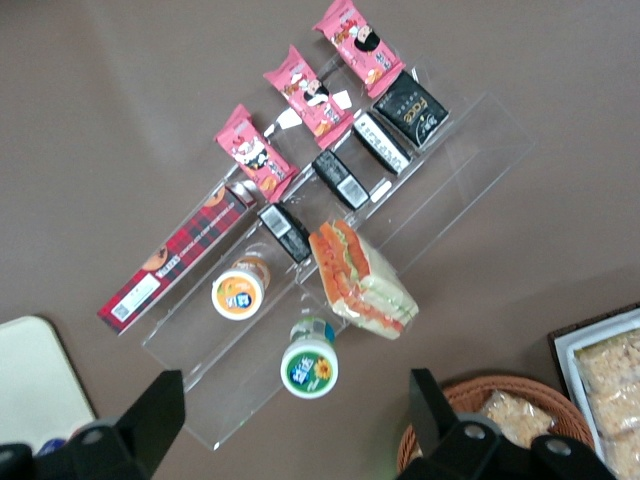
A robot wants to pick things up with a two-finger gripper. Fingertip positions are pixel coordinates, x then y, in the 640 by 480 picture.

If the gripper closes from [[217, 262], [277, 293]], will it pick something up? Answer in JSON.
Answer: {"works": true}

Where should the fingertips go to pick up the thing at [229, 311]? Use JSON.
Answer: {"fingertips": [[217, 267], [268, 307]]}

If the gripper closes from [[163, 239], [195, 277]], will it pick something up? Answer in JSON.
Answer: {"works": true}

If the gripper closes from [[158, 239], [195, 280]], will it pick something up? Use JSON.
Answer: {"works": true}

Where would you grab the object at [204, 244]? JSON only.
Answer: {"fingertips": [[161, 241], [196, 275]]}

